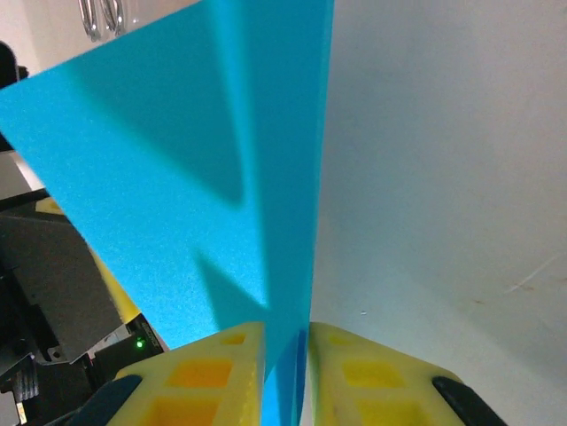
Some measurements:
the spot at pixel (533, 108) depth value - 3in
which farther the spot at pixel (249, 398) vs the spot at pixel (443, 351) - the spot at pixel (443, 351)
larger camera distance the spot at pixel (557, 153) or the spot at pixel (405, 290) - the spot at pixel (405, 290)
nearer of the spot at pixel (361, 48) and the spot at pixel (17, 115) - the spot at pixel (361, 48)
